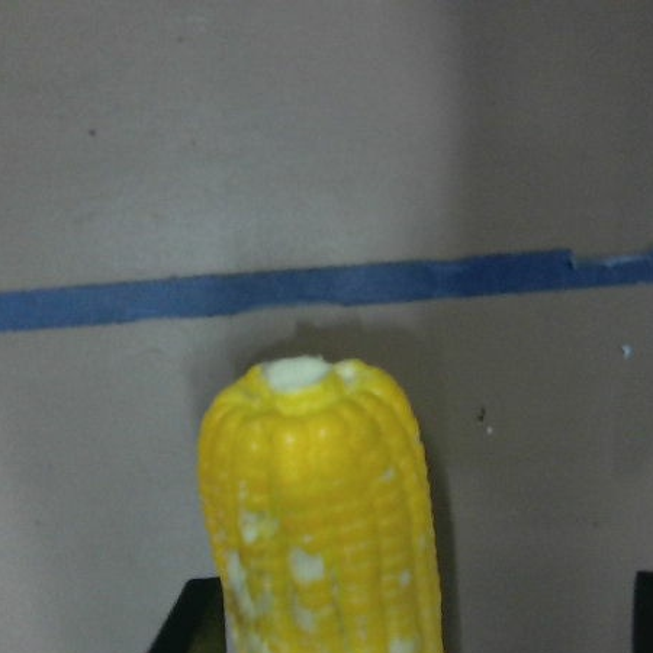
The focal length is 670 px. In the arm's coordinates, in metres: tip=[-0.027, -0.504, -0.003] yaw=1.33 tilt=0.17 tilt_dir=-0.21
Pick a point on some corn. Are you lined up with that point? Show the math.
Corn: at (314, 478)
Going straight down, the gripper lands at: (423, 591)
Offset right in the picture ≈ -0.024 m
Offset up in the picture ≈ 0.036 m
Picture right, in the arm's axes = (cos(yaw), sin(yaw)) = (cos(1.33), sin(1.33)) = (0.238, 0.971)
Picture up, in the arm's axes = (-sin(yaw), cos(yaw)) = (-0.971, 0.238)
Move = offset right * picture right + offset up * picture up = -0.024 * (0.238, 0.971) + 0.036 * (-0.971, 0.238) = (-0.041, -0.015) m
New position = tip + move = (-0.027, -0.504) + (-0.041, -0.015) = (-0.068, -0.519) m
Distance to move = sqrt((-0.041)^2 + (-0.015)^2) = 0.044 m
Lined up (within 0.02 m)? 0.044 >= 0.02, so no
